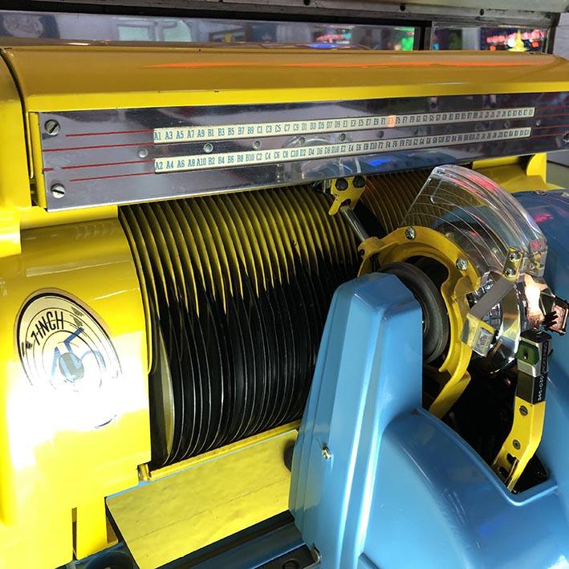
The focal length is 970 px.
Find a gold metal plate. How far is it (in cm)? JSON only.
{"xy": [205, 501], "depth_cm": 72.8}
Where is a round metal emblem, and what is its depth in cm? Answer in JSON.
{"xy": [68, 356], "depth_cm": 56.8}
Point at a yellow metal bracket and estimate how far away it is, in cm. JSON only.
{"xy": [526, 408], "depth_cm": 58.0}
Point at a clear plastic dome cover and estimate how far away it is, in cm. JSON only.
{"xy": [479, 220], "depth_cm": 61.3}
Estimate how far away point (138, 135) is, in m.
0.551
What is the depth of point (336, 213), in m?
0.719
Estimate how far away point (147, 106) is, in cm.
54.9
